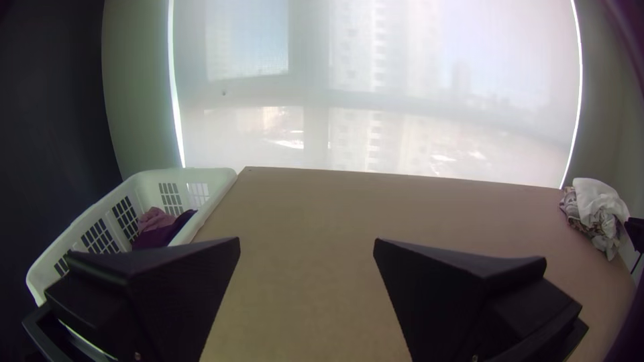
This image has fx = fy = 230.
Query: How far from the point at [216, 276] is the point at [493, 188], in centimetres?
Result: 70.9 centimetres
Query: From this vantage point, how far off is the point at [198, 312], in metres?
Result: 0.067 metres
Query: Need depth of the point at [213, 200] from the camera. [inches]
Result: 17.9 inches
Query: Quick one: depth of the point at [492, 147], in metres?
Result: 0.683 metres
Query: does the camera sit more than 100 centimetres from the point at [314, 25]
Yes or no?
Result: No
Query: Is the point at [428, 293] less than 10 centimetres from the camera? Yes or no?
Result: Yes
